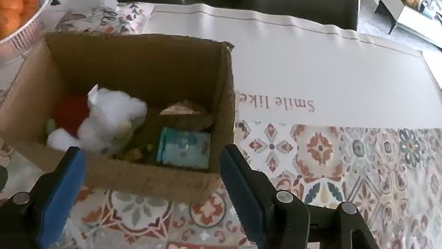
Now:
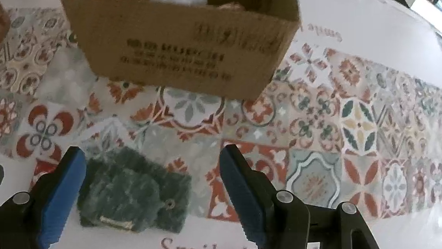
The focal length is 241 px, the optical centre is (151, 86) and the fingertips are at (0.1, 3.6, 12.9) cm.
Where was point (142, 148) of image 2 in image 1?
[93, 248]
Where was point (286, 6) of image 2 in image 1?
[226, 121]
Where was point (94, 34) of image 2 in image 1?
[34, 150]
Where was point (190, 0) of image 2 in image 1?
[126, 115]
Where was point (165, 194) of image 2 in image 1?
out of view
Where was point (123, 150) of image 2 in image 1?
out of view
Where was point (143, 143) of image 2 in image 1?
[94, 243]
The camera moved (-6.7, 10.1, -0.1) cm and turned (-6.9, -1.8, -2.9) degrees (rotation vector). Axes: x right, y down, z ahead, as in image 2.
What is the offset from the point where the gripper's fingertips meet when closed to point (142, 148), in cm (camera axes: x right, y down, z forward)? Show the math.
In image 1: (93, 248)
Lens distortion: too large to triangulate
Estimated depth ≈ 28.8 cm
Right of the camera ≈ -1.1 cm
Down from the camera ≈ 7.7 cm
Offset = (right, down, depth) - fingertips = (-1.1, 7.7, 28.8) - (0.1, 3.6, 12.9) = (-1.2, 4.1, 15.9) cm
Would closing now pinch that exact spot? no
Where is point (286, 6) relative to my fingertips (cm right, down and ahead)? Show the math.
In image 1: (226, 121)
Lens distortion: too large to triangulate
Estimated depth ≈ 21.3 cm
Right of the camera ≈ 14.1 cm
Down from the camera ≈ -8.3 cm
Offset = (right, down, depth) - fingertips = (14.1, -8.3, 21.3) - (0.1, 3.6, 12.9) = (14.0, -11.9, 8.4) cm
Would closing now pinch that exact spot? no
